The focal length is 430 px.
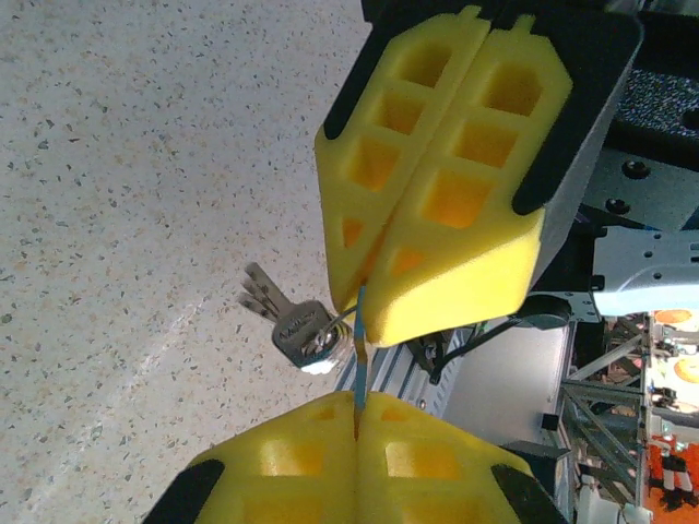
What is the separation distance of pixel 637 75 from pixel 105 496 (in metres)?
0.25

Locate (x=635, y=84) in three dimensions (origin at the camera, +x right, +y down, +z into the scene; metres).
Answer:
(0.066, -0.041, 0.098)

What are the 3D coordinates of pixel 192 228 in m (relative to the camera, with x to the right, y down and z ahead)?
(-0.084, -0.018, 0.227)

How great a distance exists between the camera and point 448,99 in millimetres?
84

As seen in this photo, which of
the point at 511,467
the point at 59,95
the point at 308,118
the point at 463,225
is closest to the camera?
the point at 511,467

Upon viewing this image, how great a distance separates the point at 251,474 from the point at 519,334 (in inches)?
26.64

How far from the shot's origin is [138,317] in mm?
204

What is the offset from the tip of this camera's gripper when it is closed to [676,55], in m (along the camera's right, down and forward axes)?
(0.072, -0.080, 0.001)

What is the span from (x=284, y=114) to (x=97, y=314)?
16.8cm

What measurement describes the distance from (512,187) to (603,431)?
440.7 cm

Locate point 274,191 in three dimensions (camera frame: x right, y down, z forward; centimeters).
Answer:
(-4.8, -4.5, 27.3)

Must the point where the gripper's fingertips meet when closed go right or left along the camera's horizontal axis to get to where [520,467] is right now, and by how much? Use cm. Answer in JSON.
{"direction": "right", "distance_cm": 2.4}

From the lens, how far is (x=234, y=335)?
24.7 centimetres

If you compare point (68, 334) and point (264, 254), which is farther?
point (264, 254)

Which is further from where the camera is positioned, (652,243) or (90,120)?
(652,243)

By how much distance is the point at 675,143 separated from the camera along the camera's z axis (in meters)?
0.10

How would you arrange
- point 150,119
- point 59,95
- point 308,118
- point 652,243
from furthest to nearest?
point 652,243
point 308,118
point 150,119
point 59,95

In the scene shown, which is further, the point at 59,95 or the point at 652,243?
the point at 652,243

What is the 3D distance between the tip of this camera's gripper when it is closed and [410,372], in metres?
0.32

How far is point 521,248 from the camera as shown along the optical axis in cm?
7.5

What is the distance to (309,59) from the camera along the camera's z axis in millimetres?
301

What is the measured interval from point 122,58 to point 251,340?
6.39 inches

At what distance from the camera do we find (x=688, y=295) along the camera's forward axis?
1.021ft

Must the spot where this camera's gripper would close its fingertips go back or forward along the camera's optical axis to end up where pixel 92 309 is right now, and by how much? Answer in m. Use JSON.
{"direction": "forward", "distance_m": 0.095}

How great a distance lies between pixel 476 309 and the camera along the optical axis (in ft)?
0.29

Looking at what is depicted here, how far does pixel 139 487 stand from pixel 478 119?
222 mm

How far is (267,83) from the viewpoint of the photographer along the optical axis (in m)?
0.27
